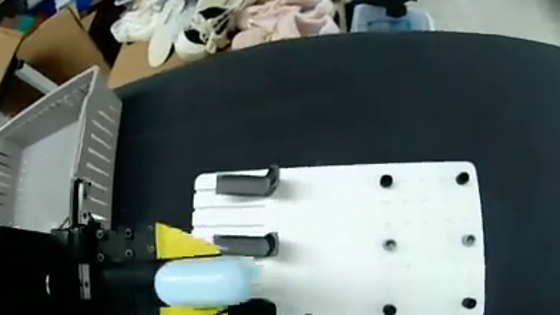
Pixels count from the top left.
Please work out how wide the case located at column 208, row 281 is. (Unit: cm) Around 2.2 centimeters across.
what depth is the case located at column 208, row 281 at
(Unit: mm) 128 millimeters, roughly.
